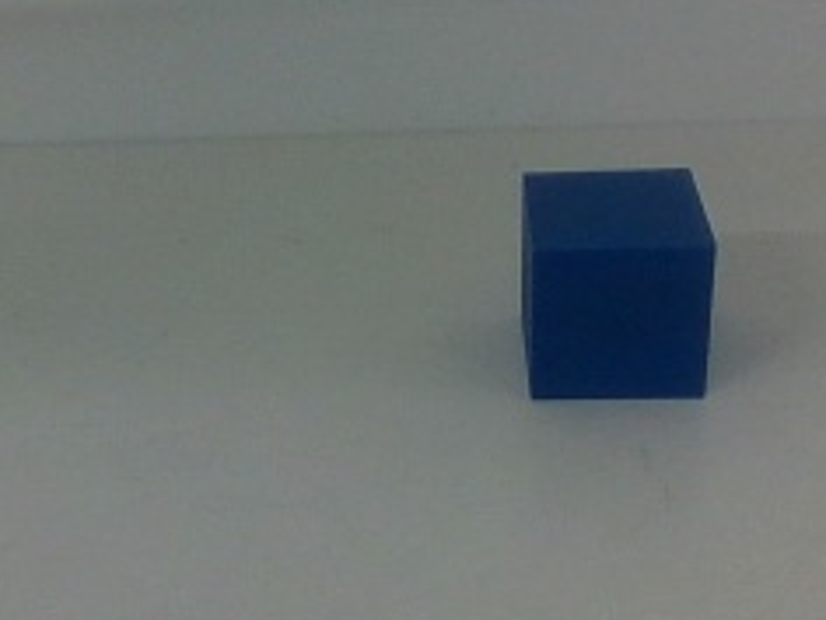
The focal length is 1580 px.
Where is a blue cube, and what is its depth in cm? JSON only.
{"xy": [621, 285], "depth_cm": 43.4}
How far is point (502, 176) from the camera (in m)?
0.597
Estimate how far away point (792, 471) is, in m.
0.421
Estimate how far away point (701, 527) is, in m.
0.404
